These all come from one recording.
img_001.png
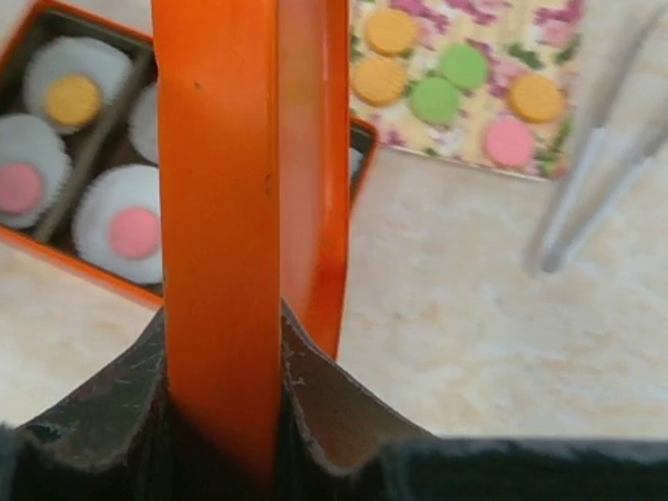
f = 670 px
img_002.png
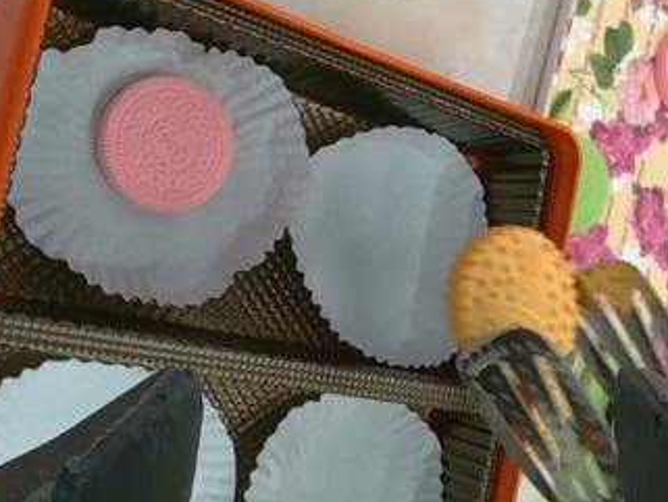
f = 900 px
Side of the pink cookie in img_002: left.
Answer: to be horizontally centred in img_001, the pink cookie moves left.
